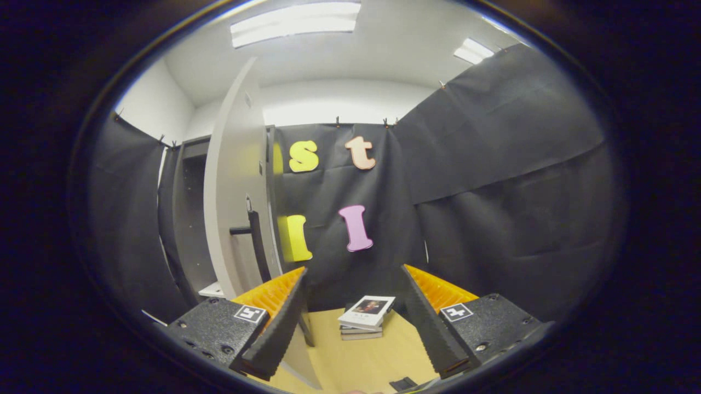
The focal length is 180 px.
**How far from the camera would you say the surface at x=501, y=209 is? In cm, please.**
About 50.6 cm.

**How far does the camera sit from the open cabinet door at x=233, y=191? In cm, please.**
Approximately 18.7 cm.

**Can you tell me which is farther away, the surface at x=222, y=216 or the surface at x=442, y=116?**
The surface at x=442, y=116 is the more distant one.

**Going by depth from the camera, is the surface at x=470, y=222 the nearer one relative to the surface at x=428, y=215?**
yes

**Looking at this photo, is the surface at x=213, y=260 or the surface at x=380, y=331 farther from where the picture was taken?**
The surface at x=380, y=331.

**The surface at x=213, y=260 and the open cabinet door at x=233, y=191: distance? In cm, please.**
My estimate is 10.6 cm.

